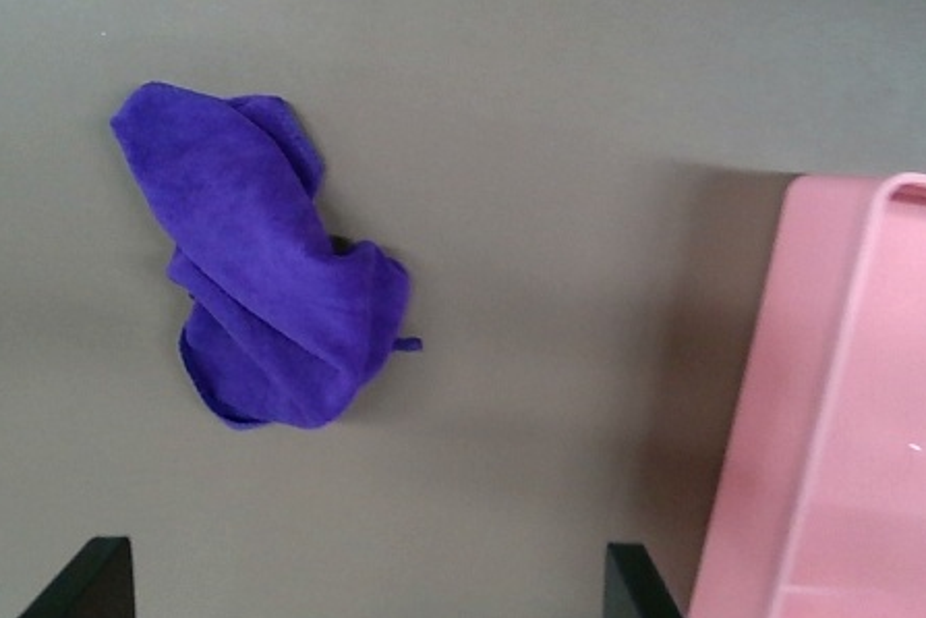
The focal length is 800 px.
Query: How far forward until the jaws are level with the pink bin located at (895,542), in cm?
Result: 30 centimeters
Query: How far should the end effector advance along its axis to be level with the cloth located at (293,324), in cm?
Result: 22 centimeters
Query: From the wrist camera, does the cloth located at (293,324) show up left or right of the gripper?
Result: Left
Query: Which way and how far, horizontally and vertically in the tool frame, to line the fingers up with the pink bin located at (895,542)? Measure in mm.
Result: 297 millimeters to the right; 144 millimeters down
